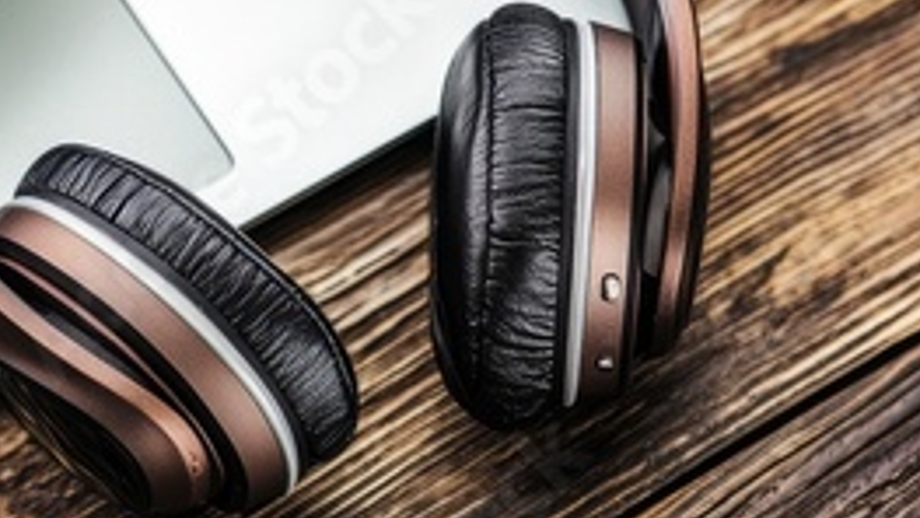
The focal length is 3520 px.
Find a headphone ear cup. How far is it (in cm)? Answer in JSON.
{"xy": [505, 215], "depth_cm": 65.7}
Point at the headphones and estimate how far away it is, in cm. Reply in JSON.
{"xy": [173, 271], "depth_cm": 65.1}
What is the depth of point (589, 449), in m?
0.715
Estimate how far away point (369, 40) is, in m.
0.722
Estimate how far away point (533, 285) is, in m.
0.660
